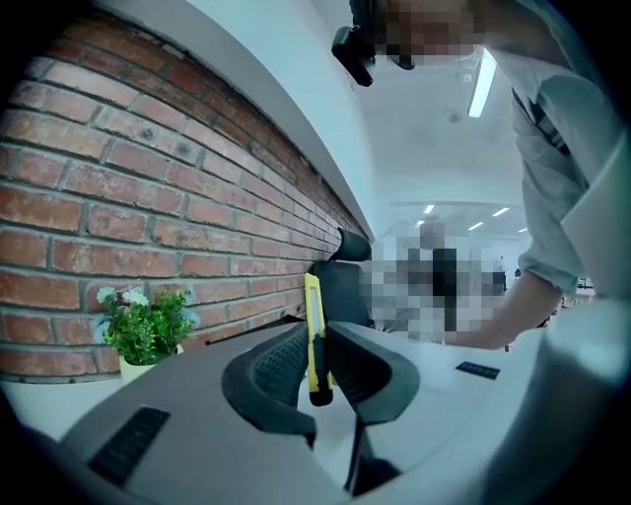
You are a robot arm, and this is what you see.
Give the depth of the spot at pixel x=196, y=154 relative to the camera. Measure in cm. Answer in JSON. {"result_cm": 24.8}
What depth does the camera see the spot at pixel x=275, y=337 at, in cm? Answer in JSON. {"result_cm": 8.2}
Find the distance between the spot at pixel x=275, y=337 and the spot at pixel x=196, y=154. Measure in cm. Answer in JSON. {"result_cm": 39.7}
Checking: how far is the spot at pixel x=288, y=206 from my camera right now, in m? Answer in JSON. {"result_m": 0.561}
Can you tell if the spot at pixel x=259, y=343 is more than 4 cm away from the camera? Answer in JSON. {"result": true}
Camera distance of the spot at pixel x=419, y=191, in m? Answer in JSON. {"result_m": 2.255}
